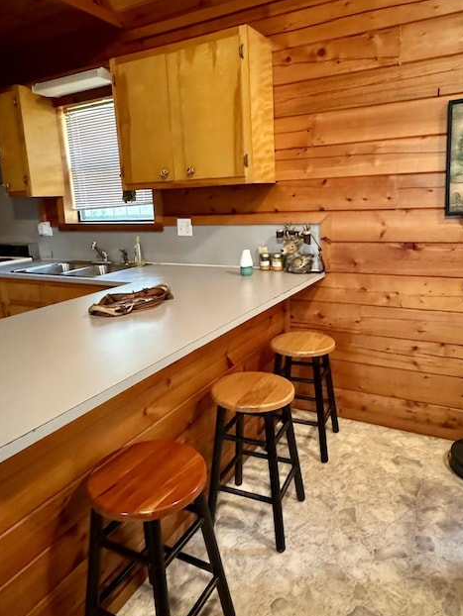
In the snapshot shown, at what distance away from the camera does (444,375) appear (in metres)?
2.36

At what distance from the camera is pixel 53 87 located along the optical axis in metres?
2.89

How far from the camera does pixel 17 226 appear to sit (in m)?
3.78

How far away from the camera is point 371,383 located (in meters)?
2.59

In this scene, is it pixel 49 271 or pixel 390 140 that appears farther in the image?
pixel 49 271

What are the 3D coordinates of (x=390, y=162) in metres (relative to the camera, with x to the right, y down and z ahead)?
(0.83, -0.76, 2.22)

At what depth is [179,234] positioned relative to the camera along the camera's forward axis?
294 centimetres

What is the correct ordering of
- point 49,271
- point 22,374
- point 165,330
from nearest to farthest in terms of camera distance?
point 22,374
point 165,330
point 49,271

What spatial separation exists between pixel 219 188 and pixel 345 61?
39.8 inches

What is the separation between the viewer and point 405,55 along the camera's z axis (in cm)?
207

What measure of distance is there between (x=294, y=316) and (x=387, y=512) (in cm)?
120

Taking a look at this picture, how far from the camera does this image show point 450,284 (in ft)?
7.32

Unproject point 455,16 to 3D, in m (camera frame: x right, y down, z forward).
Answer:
(1.04, -1.36, 1.94)

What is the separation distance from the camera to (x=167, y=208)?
9.81 ft

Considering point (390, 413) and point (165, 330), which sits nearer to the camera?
point (165, 330)

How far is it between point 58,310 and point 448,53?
2.13 meters

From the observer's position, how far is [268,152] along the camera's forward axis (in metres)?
2.44

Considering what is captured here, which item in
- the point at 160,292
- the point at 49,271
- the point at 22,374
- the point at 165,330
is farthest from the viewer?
the point at 49,271

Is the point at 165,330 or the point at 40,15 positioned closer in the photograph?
the point at 165,330

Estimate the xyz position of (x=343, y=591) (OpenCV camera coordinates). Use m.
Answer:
(0.39, 0.99, 1.57)

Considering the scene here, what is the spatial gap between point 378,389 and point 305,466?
0.66 m

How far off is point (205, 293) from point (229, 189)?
975 mm

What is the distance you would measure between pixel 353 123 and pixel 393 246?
69cm
